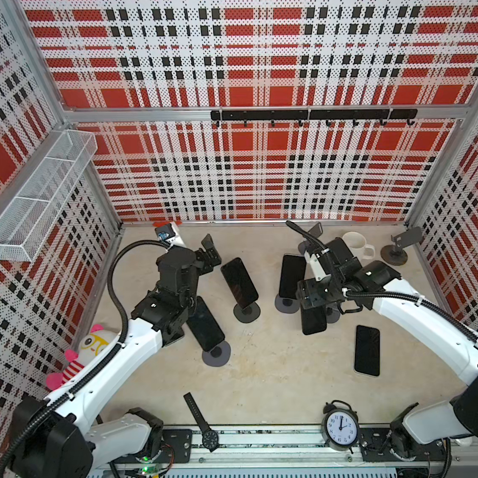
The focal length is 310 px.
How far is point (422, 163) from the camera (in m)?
1.071
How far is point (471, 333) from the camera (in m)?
0.459
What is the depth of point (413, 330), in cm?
50.5
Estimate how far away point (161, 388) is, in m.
0.847
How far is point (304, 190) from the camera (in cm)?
118.7
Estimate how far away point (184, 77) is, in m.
0.849
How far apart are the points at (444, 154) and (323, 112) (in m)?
0.447
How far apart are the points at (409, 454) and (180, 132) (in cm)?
103.5
